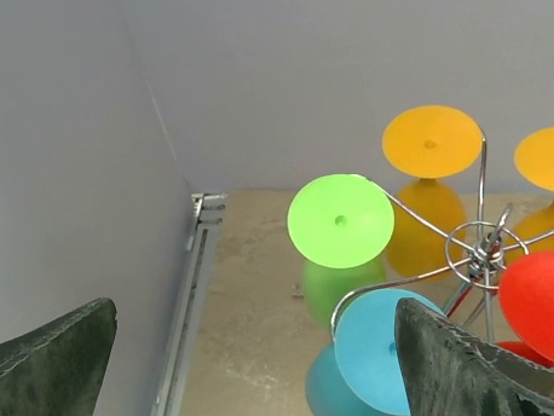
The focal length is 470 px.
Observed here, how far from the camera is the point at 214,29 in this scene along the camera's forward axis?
59.6 cm

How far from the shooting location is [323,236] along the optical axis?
1.086 ft

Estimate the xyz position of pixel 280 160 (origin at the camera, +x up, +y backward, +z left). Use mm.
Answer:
(76, -760, -5)

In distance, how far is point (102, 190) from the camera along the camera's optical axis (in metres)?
0.538

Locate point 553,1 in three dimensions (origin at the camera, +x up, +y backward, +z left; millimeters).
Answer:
(233, -534, -312)

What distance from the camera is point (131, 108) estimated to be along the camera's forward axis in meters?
0.612

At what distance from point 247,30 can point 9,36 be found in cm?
28.4

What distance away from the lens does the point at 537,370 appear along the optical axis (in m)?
0.088

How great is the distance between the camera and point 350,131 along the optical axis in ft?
2.306

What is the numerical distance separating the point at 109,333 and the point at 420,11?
54.0 cm

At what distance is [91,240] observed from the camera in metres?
0.512

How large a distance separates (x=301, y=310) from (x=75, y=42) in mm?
433

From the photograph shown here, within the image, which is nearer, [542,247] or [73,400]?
[73,400]

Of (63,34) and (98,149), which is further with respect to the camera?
(98,149)

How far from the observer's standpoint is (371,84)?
63.7 centimetres

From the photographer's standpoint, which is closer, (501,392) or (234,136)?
(501,392)

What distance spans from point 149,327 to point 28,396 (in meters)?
0.584

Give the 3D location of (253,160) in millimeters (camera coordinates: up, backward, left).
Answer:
(76, -766, 38)

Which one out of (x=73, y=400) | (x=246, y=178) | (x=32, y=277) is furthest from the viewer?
(x=246, y=178)

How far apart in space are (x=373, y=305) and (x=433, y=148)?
0.481 feet

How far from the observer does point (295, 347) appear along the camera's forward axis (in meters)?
0.630

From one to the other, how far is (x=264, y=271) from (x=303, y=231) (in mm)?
389

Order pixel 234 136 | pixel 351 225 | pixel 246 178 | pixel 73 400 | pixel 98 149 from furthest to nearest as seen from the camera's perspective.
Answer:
1. pixel 246 178
2. pixel 234 136
3. pixel 98 149
4. pixel 351 225
5. pixel 73 400
